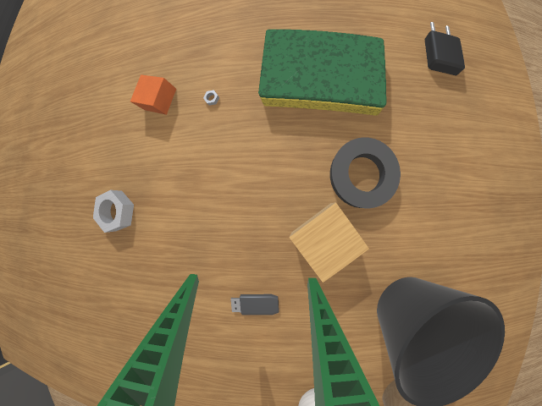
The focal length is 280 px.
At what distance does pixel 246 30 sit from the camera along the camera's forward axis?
0.842ft

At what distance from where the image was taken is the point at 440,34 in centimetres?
21.0

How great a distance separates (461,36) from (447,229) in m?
0.22

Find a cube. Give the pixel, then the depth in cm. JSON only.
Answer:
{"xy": [329, 241], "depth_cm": 20.2}

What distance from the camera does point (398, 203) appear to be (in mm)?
237

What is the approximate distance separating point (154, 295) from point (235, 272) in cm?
9.5

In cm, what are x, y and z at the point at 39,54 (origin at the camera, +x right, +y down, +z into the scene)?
(-37.7, -24.2, 30.0)

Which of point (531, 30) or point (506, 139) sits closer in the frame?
point (506, 139)

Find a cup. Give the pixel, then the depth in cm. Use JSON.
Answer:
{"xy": [440, 342], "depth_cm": 18.9}

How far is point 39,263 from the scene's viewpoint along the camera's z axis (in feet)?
0.95

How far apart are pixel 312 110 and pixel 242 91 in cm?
7.0

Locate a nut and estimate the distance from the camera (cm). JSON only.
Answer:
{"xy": [209, 95], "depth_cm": 25.7}

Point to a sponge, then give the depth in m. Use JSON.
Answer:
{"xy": [323, 71], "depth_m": 0.219}

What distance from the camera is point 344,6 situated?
244 millimetres

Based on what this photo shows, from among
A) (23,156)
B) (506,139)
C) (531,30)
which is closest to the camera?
(506,139)

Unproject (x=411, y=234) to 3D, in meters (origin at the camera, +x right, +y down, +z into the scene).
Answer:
(0.129, 0.029, 0.235)

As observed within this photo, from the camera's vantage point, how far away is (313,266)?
0.668 feet

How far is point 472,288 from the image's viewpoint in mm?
225

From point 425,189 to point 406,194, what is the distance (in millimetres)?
20

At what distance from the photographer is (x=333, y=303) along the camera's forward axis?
0.24m

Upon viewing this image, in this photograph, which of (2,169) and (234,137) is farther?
(2,169)

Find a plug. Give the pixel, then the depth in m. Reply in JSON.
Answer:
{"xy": [256, 304], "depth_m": 0.245}
